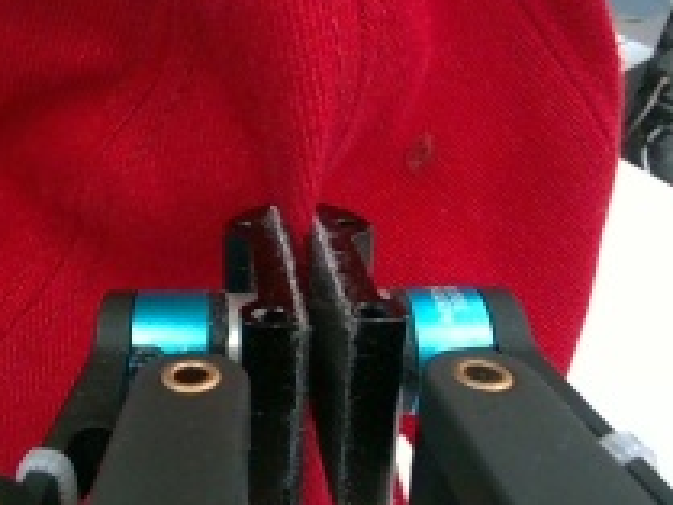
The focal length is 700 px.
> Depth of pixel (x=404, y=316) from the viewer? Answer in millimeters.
About 84 mm.
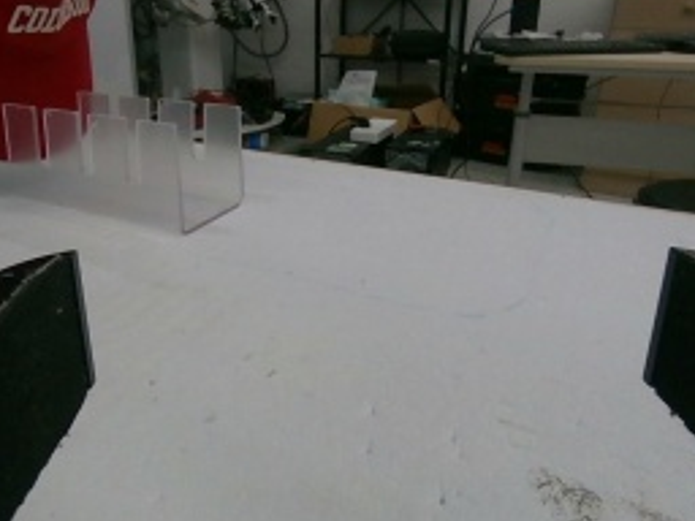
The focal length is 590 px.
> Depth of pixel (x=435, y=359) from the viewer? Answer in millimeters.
About 239 mm.
